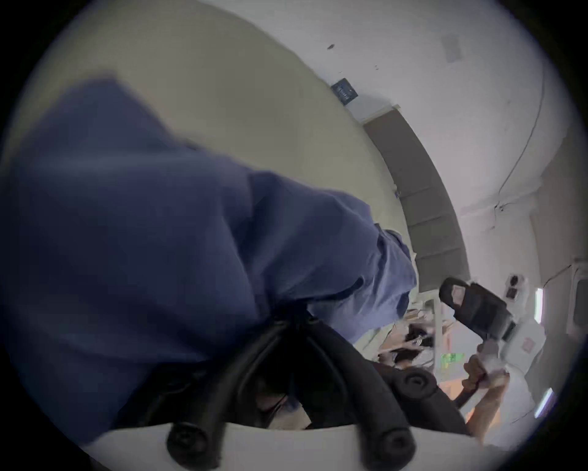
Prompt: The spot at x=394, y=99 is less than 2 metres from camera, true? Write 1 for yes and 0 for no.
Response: 1

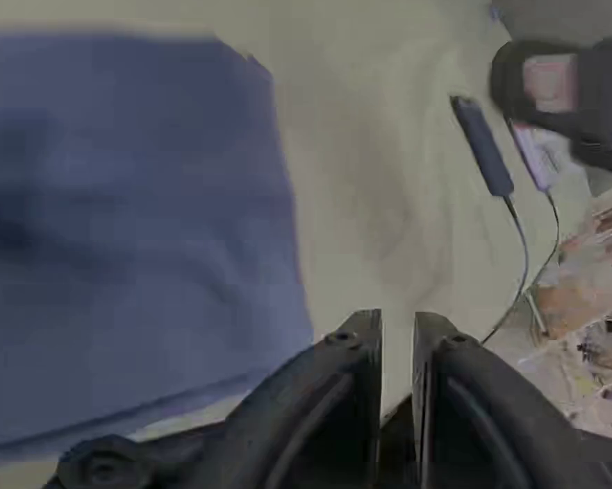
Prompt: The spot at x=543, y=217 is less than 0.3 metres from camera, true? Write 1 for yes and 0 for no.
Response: 0

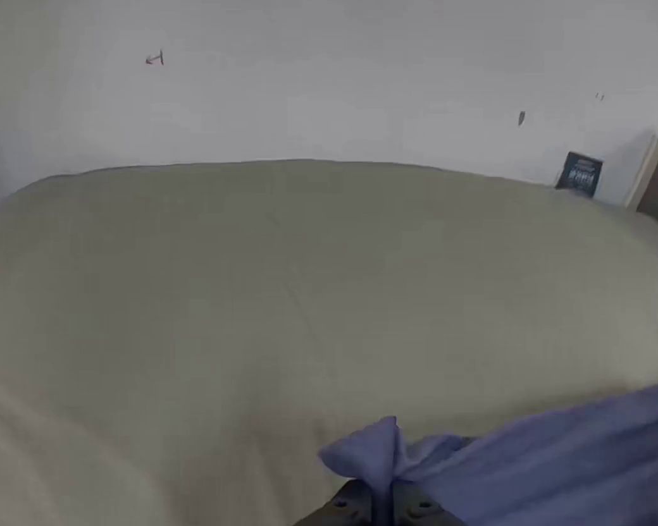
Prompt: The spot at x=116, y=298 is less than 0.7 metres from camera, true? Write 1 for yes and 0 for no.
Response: 1

